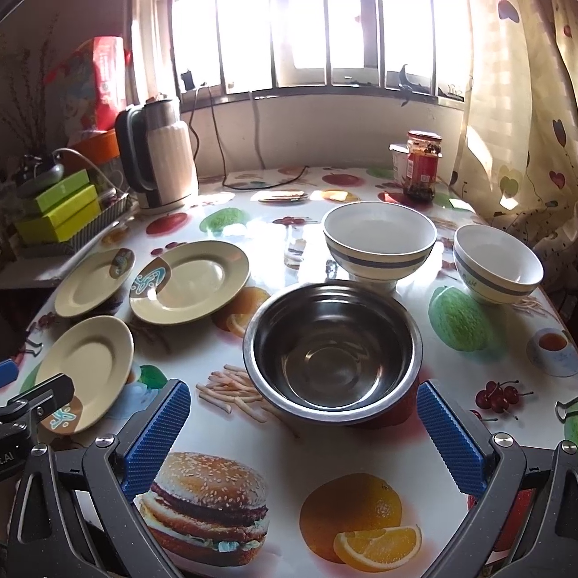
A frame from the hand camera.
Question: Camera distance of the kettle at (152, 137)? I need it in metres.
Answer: It's about 0.391 metres away.

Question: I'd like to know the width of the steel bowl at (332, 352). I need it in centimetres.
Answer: The steel bowl at (332, 352): about 12.7 centimetres.

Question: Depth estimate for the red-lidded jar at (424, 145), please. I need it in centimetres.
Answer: I'd say 39.1 centimetres.

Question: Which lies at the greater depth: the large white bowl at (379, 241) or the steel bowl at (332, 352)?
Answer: I'd go with the large white bowl.

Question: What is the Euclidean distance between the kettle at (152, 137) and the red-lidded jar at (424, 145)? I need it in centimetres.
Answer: Approximately 50.0 centimetres.

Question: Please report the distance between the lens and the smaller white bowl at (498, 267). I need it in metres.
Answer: 0.261 metres, roughly.

